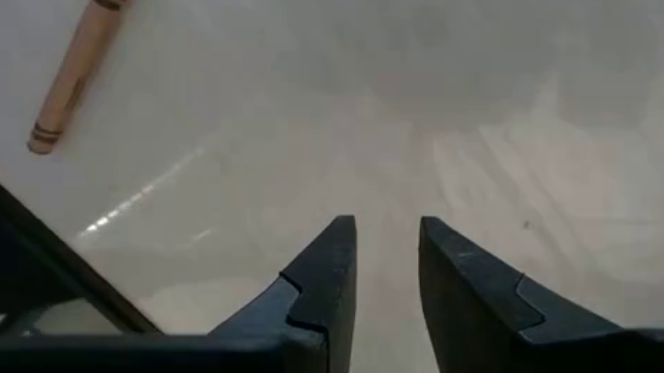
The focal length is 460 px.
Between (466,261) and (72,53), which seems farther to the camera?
(72,53)

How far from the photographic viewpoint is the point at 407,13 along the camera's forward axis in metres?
0.12

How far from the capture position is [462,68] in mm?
126

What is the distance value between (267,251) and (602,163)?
0.396 ft

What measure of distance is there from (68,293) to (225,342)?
216 mm

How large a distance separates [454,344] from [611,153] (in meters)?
0.08

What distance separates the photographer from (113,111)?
165 mm

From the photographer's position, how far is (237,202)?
0.17 metres

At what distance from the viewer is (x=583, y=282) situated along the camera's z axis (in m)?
0.15

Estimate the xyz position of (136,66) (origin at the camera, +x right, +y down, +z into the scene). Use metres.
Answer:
(-0.065, -0.040, 0.153)

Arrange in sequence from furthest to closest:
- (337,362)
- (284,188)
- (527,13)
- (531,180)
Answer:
(284,188) > (531,180) > (527,13) > (337,362)

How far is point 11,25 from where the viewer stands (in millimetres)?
158

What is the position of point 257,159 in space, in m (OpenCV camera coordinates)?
(-0.026, -0.010, 0.160)

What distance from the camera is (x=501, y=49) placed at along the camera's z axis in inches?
4.77

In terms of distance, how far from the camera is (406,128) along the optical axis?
14.0 cm

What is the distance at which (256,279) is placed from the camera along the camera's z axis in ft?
0.62

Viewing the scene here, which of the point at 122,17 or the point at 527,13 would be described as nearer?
the point at 527,13

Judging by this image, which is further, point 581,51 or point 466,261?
point 581,51

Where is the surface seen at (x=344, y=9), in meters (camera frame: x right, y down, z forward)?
(0.004, -0.050, 0.127)

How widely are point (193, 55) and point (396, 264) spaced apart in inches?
3.95

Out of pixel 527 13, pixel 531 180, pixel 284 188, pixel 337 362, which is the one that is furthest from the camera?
pixel 284 188

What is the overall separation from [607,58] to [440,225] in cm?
6.7

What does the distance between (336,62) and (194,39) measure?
0.151 feet
